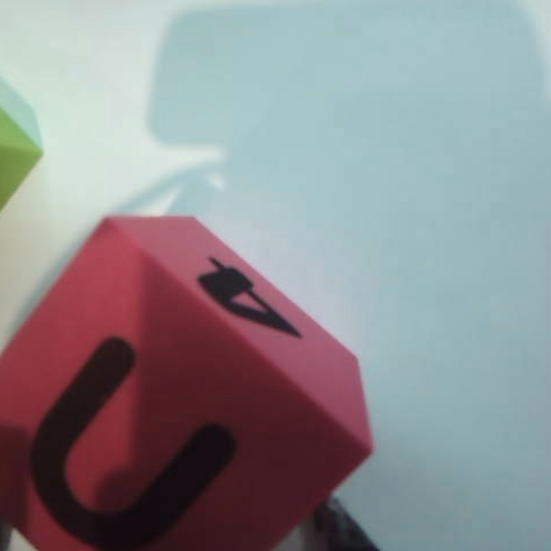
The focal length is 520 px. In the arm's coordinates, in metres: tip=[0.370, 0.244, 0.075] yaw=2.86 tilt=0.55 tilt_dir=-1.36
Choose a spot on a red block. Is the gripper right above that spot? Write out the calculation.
Red block: at (169, 408)
Spot straight below the gripper: (154, 476)
Error right in the image ≈ 0.009 m
Error up in the image ≈ 0.019 m
Image right, in the arm's axes = (cos(yaw), sin(yaw)) = (cos(2.86), sin(2.86)) = (-0.961, 0.278)
Image up, in the arm's axes = (-sin(yaw), cos(yaw)) = (-0.278, -0.961)
Move = error right · image right + error up · image up = 0.009 · (-0.961, 0.278) + 0.019 · (-0.278, -0.961) = (-0.014, -0.016) m
Target = tip + move = (0.370, 0.244) + (-0.014, -0.016) = (0.356, 0.228) m
Distance to move = √((-0.014)² + (-0.016)²) = 0.021 m
Lined up (within 0.02 m)? 0.021 ≥ 0.02, so no
